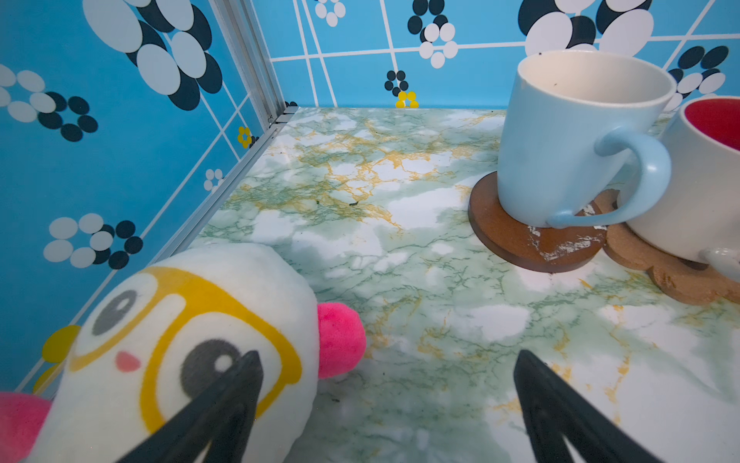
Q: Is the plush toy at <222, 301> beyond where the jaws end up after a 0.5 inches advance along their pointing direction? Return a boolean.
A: True
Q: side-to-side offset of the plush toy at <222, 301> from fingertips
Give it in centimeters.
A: 7.3 centimeters to the left, roughly.
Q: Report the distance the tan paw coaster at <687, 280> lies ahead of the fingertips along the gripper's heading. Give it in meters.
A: Something like 0.087 meters.
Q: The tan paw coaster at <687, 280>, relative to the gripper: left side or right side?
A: That's right.
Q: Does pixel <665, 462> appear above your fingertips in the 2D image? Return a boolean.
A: False.
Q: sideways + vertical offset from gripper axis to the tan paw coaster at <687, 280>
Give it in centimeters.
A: It's 22.3 centimeters to the right and 3.7 centimeters down.
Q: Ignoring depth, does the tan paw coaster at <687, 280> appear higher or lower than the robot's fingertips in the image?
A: The tan paw coaster at <687, 280> is higher in the image.
